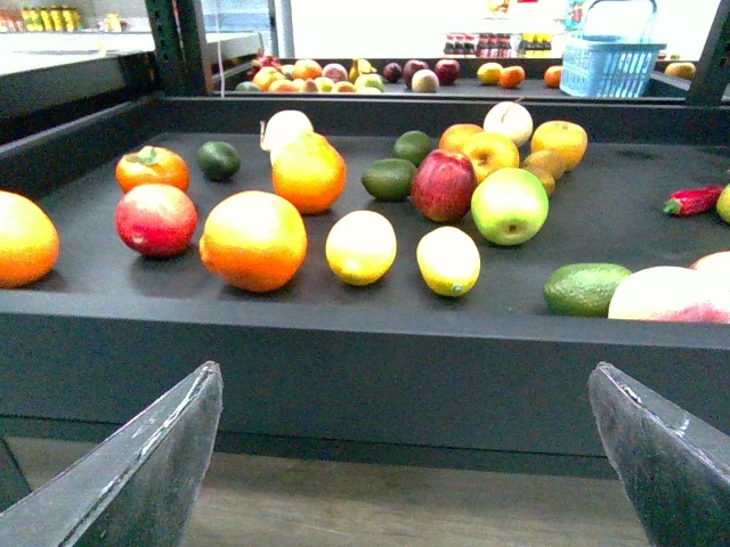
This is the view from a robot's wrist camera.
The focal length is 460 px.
[request] The avocado at (585, 288) vs the green apple at (508, 204): is the first one nearer the camera?
[reply] Yep
[request] What's the spatial distance between the green apple at (508, 204) and the avocado at (585, 288) in meters? A rough figure will do.
[reply] About 0.15m
[request] Determine whether the red apple at (443, 185) is located at a distance greater than 1m from the camera.
[reply] Nope
[request] I'd like the distance from the camera to the point at (434, 225). Give it in meters. A rough figure will do.
[reply] About 0.56m
[request] Work out which of the point at (670, 467) and the point at (723, 193) is closer to the camera.
[reply] The point at (670, 467)
